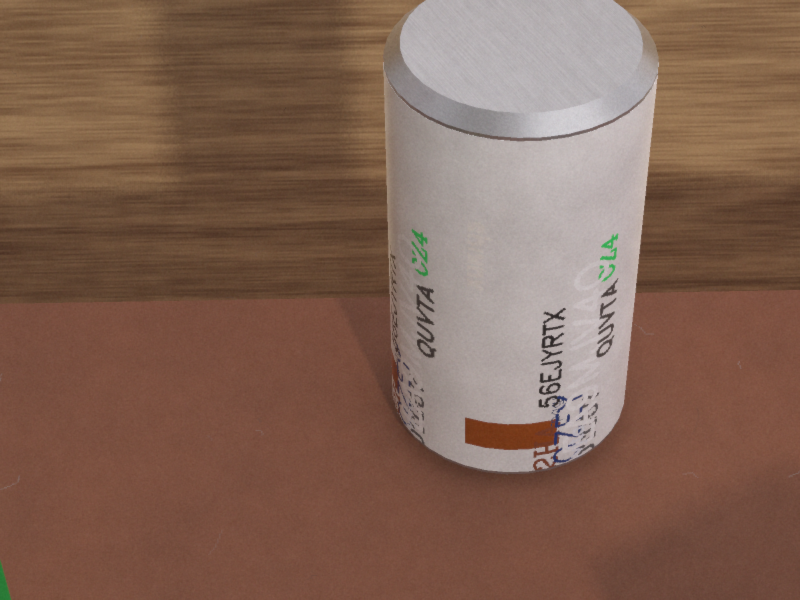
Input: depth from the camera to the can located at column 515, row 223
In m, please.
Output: 0.407 meters
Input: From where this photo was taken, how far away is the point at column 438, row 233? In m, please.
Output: 0.418 meters
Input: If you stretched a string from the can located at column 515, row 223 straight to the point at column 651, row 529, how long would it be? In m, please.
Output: 0.102 meters
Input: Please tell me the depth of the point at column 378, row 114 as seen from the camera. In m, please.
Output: 0.798 meters
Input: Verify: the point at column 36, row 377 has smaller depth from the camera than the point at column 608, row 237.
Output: no
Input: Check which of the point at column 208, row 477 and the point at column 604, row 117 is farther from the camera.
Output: the point at column 208, row 477
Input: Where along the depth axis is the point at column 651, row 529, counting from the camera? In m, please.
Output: 0.457 meters
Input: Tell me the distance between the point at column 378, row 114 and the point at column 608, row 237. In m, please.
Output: 0.389 meters
